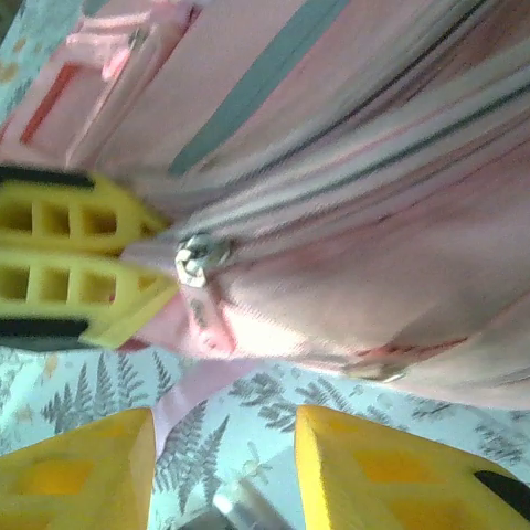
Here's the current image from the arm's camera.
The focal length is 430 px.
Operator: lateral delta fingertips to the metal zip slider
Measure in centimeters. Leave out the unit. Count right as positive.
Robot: -0.8
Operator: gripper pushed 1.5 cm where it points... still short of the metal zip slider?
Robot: Yes.
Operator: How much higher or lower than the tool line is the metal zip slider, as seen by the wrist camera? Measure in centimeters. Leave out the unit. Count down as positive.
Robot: -2.7
